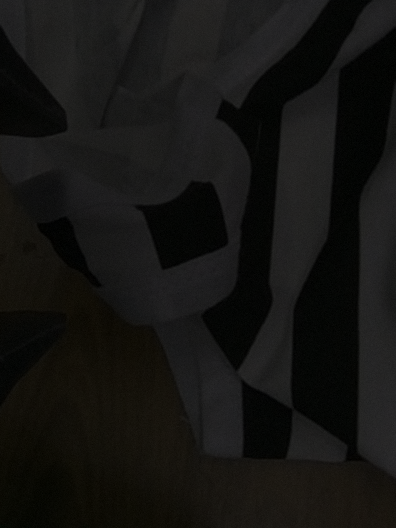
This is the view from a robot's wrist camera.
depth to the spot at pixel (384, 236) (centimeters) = 20.3
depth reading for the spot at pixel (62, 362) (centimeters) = 22.2
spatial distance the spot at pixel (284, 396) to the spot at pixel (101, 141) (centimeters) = 9.6
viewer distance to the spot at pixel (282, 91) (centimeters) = 22.5
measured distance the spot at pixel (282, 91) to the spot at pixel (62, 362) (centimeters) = 11.8
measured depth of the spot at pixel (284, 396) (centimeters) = 20.6
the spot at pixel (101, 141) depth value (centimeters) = 20.0
